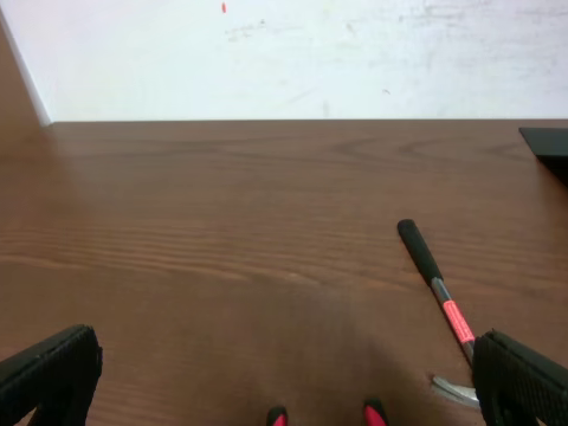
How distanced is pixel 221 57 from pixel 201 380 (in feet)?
1.513

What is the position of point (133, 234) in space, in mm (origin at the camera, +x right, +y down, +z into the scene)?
(-159, 23, 405)

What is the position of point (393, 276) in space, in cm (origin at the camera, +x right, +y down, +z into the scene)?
(9.4, 5.4, 32.8)

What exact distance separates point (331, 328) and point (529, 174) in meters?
0.312

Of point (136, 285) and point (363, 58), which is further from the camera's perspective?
point (363, 58)

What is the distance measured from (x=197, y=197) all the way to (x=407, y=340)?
0.285m

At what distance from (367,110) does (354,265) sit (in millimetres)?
310

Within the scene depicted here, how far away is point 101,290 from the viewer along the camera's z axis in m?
0.343

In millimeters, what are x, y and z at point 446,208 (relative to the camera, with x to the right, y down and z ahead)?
(169, -4, 396)

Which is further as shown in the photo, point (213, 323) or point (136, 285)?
point (136, 285)

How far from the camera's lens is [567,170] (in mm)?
435

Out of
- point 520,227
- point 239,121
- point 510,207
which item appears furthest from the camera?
point 239,121

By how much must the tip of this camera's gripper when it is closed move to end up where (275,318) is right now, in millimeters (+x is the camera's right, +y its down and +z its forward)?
(-7, 49, 207)

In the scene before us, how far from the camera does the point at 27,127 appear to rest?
2.131 ft

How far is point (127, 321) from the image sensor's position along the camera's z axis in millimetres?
313

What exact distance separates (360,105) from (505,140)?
20.2 centimetres

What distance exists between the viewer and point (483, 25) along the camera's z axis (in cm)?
48.1

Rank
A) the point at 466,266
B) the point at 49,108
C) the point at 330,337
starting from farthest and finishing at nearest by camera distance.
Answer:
the point at 49,108
the point at 466,266
the point at 330,337

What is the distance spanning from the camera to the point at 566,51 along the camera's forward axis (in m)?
0.480

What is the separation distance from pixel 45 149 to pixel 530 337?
673 millimetres

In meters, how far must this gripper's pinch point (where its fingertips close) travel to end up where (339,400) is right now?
0.177

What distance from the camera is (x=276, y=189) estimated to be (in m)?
0.452

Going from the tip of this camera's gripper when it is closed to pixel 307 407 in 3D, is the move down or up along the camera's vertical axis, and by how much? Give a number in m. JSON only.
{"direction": "down", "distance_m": 0.090}

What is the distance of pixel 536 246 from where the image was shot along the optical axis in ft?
1.118

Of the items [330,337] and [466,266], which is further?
[466,266]

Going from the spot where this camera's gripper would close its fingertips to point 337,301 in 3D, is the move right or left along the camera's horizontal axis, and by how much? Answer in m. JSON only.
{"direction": "right", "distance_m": 0.044}

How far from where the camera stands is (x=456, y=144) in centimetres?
49.8
